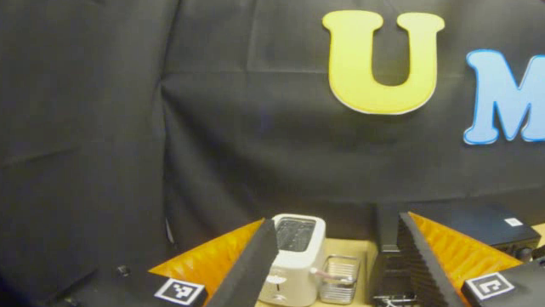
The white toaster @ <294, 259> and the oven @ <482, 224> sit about 39.5 centimeters from each other.
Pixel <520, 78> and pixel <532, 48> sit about 13.7 centimeters from each other.
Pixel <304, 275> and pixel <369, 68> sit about 61.7 centimeters from each other.
